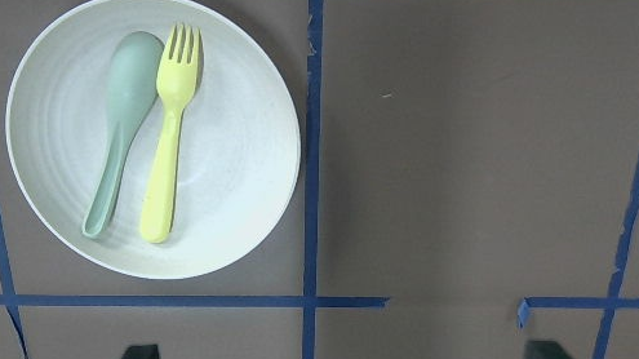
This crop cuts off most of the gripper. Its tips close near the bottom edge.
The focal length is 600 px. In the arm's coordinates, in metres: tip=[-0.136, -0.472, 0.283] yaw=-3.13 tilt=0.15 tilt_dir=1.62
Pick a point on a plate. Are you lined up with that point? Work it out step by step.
Plate: pixel (236, 160)
Going straight down, the gripper lands at: (319, 125)
Error right in the picture ≈ -0.059 m
Error up in the picture ≈ -0.024 m
Picture right, in the arm's axes = (cos(yaw), sin(yaw)) = (cos(-3.13), sin(-3.13)) = (-1.000, -0.012)
Picture up, in the arm's axes = (-sin(yaw), cos(yaw)) = (0.012, -1.000)
Move = error right · picture right + error up · picture up = -0.059 · (-1.000, -0.012) + (-0.024) · (0.012, -1.000) = (0.059, 0.025) m
Target = tip + move = (-0.136, -0.472) + (0.059, 0.025) = (-0.077, -0.447) m
Distance to move = √(0.059² + 0.025²) = 0.064 m
Lined up (within 0.02 m)? 0.064 ≥ 0.02, so no
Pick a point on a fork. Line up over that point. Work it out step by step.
Fork: pixel (168, 147)
Going straight down, the gripper lands at: (319, 125)
Error right in the picture ≈ -0.105 m
Error up in the picture ≈ -0.012 m
Picture right, in the arm's axes = (cos(yaw), sin(yaw)) = (cos(-3.13), sin(-3.13)) = (-1.000, -0.012)
Picture up, in the arm's axes = (-sin(yaw), cos(yaw)) = (0.012, -1.000)
Move = error right · picture right + error up · picture up = -0.105 · (-1.000, -0.012) + (-0.012) · (0.012, -1.000) = (0.105, 0.013) m
Target = tip + move = (-0.136, -0.472) + (0.105, 0.013) = (-0.031, -0.459) m
Distance to move = √(0.105² + 0.013²) = 0.106 m
Lined up to begin with (within 0.02 m)? 0.106 ≥ 0.02, so no
